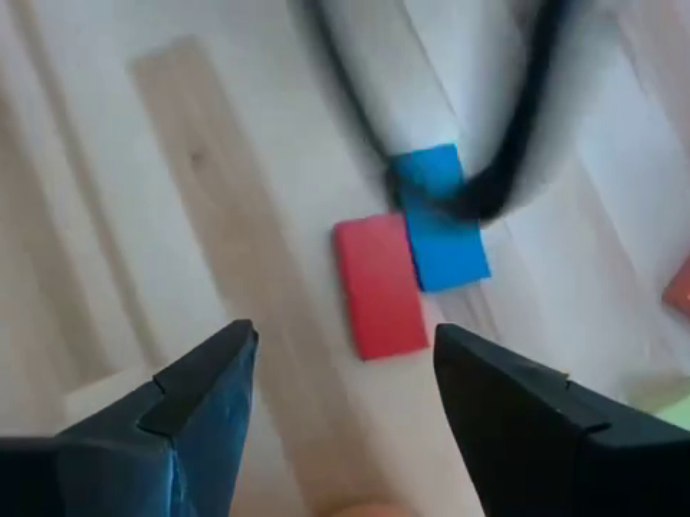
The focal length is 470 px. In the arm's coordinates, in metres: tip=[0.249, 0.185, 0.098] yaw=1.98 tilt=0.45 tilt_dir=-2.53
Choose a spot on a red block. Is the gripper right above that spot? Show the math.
Red block: pixel (380, 285)
Spot straight below the gripper: (348, 322)
Offset right in the picture ≈ 0.014 m
Offset up in the picture ≈ 0.017 m
Picture right, in the arm's axes = (cos(yaw), sin(yaw)) = (cos(1.98), sin(1.98)) = (-0.398, 0.917)
Picture up, in the arm's axes = (-sin(yaw), cos(yaw)) = (-0.917, -0.398)
Move = offset right × picture right + offset up × picture up = 0.014 × (-0.398, 0.917) + 0.017 × (-0.917, -0.398) = (-0.021, 0.006) m
New position = tip + move = (0.249, 0.185) + (-0.021, 0.006) = (0.228, 0.191) m
Length of the move = √((-0.021)² + 0.006²) = 0.022 m
Lined up (within 0.02 m)? 0.022 ≥ 0.02, so no
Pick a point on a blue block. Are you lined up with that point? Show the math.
Blue block: pixel (440, 229)
Spot straight below the gripper: (348, 322)
Offset right in the picture ≈ 0.041 m
Offset up in the picture ≈ 0.041 m
Picture right, in the arm's axes = (cos(yaw), sin(yaw)) = (cos(1.98), sin(1.98)) = (-0.398, 0.917)
Picture up, in the arm's axes = (-sin(yaw), cos(yaw)) = (-0.917, -0.398)
Move = offset right × picture right + offset up × picture up = 0.041 × (-0.398, 0.917) + 0.041 × (-0.917, -0.398) = (-0.054, 0.021) m
New position = tip + move = (0.249, 0.185) + (-0.054, 0.021) = (0.195, 0.206) m
Length of the move = √((-0.054)² + 0.021²) = 0.058 m
Lined up (within 0.02 m)? 0.058 ≥ 0.02, so no
